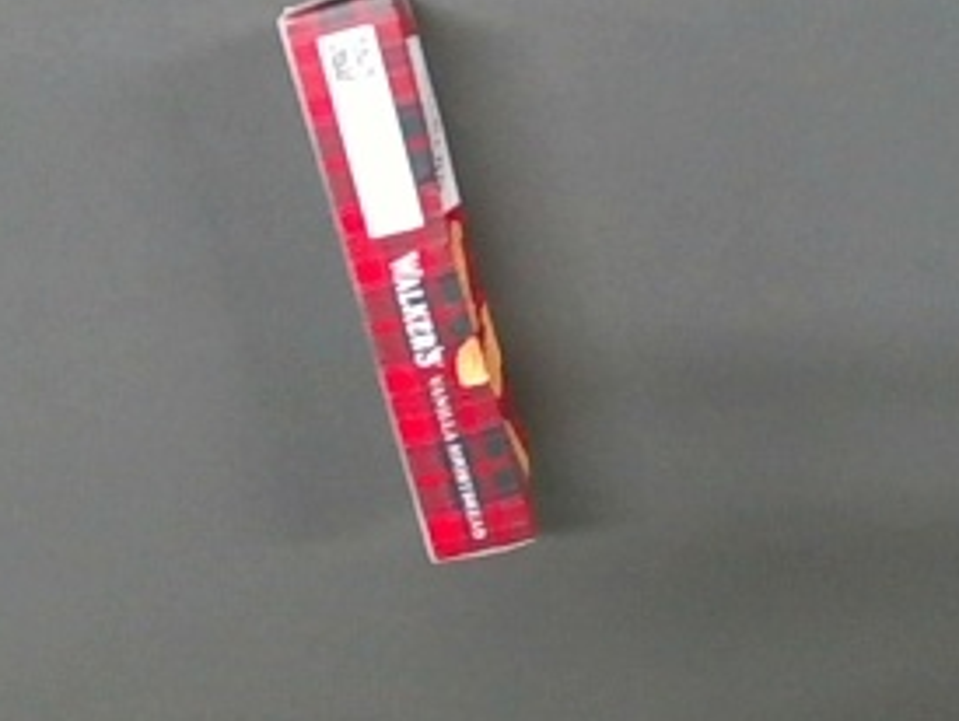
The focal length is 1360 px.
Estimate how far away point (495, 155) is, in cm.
58.0
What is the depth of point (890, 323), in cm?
58.7
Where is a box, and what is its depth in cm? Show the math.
Location: (355, 50)
Edges: (355, 290), (470, 258)
Span in pixels = √((470 − 355)² + (290 − 258)²) = 119 px
True span ≈ 4.4 cm
Distance from the camera = focal length × true span ÷ span in pixels = 1360 × 4.4 ÷ 119 = 50.3 cm
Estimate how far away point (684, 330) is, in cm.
59.4
